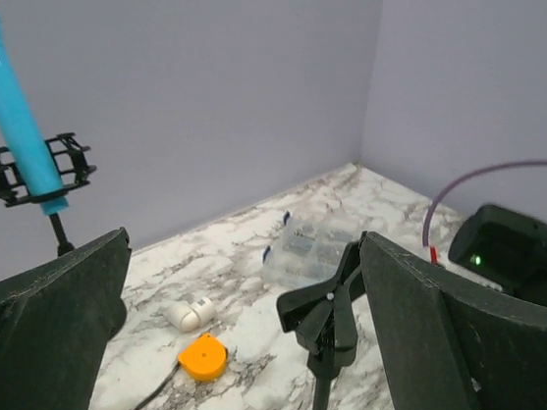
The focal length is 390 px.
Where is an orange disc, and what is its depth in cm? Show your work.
Pixel: (203, 359)
Opposite edges: (190, 375), (221, 343)
Size in pixels = √((221 − 190)² + (375 − 343)²) = 45 px
Real size ≈ 5.7 cm
Distance = focal length × real size / size in pixels = 390 × 5.7 / 45 = 49.4 cm
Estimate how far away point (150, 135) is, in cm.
66.2
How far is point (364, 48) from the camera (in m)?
0.904
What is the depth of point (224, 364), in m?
0.514
